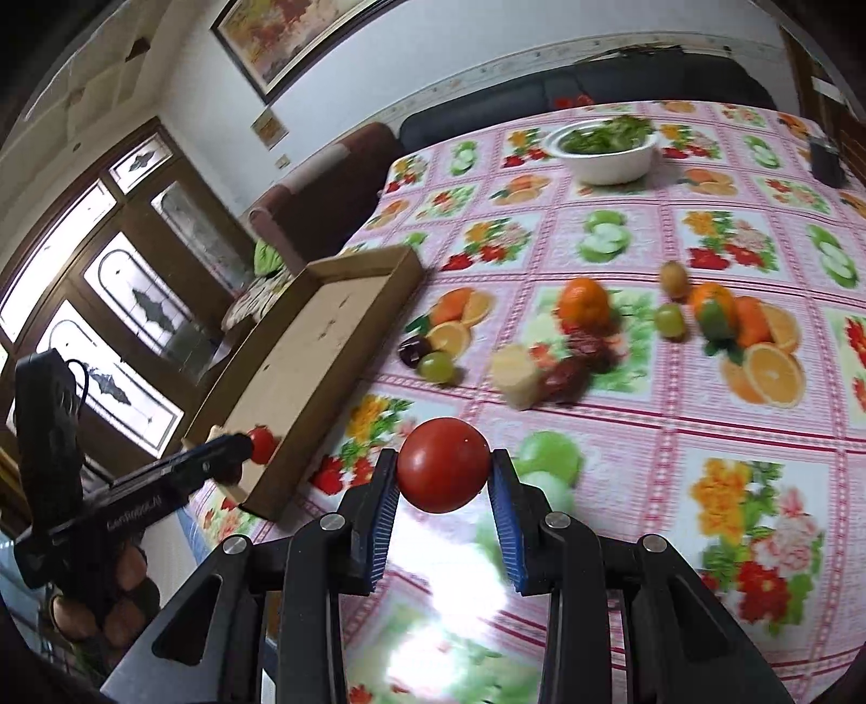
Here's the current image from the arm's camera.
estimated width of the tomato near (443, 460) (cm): 3.0
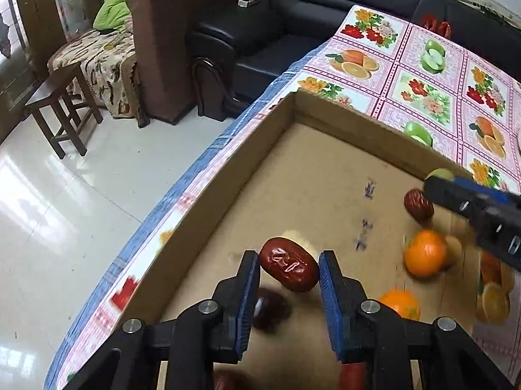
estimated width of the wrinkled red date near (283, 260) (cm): 2.0
